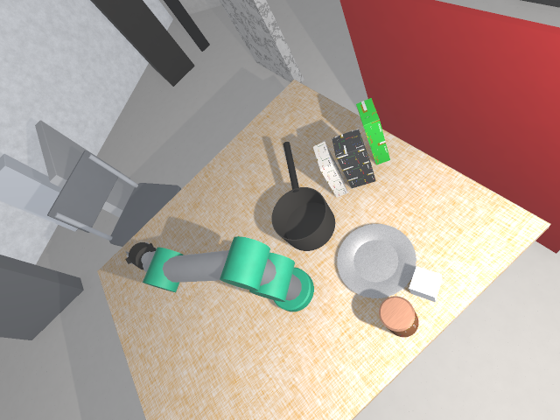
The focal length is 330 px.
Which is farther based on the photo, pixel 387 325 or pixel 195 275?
pixel 195 275

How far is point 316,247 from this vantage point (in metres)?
0.959

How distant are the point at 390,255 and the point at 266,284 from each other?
1.128ft

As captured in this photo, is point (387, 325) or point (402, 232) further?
point (402, 232)

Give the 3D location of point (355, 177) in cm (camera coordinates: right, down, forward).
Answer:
(22.2, -9.6, 95.9)

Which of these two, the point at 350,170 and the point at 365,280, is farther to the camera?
the point at 350,170

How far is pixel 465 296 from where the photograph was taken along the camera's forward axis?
29.88 inches

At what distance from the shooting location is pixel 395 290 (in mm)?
816

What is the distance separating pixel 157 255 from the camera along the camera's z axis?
34.83 inches

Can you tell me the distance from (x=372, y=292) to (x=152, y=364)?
72.6cm

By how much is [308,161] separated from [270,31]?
5.027ft

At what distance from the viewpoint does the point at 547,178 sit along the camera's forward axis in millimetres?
1133

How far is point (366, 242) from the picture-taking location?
91.2 cm

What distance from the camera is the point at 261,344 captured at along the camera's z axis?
0.917 meters

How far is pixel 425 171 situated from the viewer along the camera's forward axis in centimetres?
93.5

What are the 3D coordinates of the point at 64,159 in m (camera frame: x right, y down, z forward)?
(-1.443, -0.337, 2.190)

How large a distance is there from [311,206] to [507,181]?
34.26 inches
